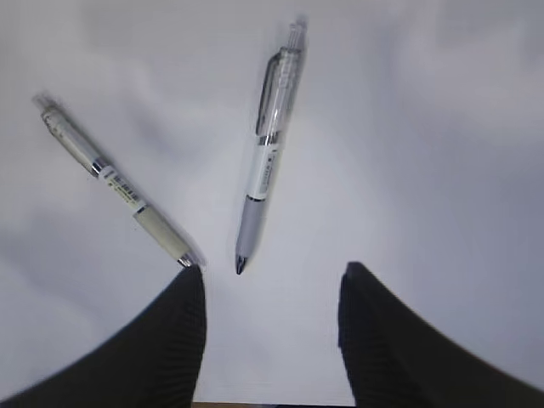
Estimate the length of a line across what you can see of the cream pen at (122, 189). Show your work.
Real size: about 14.7 cm
Opposite edges: (35, 98), (193, 264)
Size in the image = sqrt((193 - 35)^2 + (264 - 98)^2) = 229 px
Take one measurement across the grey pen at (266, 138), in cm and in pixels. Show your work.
Real size: about 14.4 cm
Opposite edges: (235, 265), (296, 21)
Size in the image = sqrt((296 - 235)^2 + (265 - 21)^2) = 252 px
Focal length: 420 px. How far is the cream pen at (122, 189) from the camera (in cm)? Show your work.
Depth = focal length * real size / size in the image = 420 * 14.7 / 229 = 27.0 cm
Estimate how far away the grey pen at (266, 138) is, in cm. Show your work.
Depth = focal length * real size / size in the image = 420 * 14.4 / 252 = 24.0 cm
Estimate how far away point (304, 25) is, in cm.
21.0
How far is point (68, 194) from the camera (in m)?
0.287
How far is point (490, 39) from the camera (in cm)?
19.1
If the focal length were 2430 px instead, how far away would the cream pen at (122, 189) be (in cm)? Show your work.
Depth = focal length * real size / size in the image = 2430 * 14.7 / 229 = 156.0 cm
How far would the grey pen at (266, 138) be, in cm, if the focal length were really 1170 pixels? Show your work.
Depth = focal length * real size / size in the image = 1170 * 14.4 / 252 = 66.9 cm
